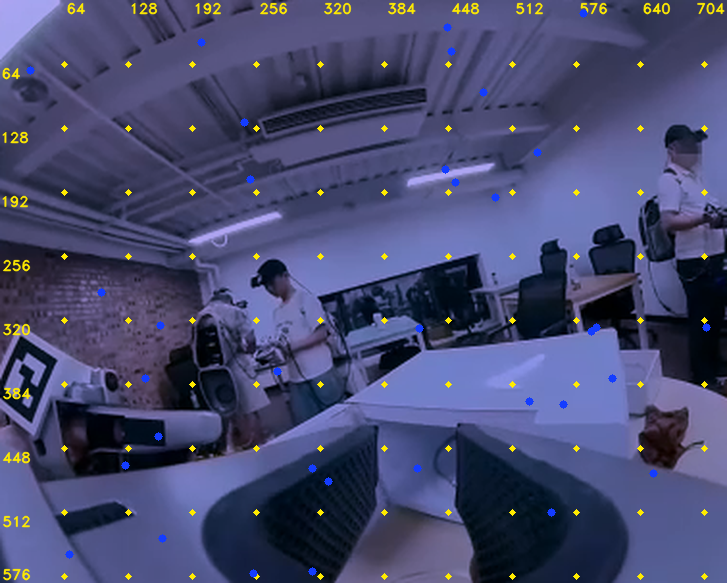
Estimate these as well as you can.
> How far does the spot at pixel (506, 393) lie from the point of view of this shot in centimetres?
I'd estimate 35cm.
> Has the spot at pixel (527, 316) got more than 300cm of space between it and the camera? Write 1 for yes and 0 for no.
0
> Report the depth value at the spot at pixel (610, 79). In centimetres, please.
I'd say 179cm.
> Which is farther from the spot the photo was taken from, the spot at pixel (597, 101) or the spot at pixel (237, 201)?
The farther one is the spot at pixel (237, 201).
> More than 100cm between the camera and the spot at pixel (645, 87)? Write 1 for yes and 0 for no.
1
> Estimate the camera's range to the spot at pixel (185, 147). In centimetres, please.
255cm from the camera.
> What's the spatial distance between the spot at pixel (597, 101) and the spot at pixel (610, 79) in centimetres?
My estimate is 28cm.
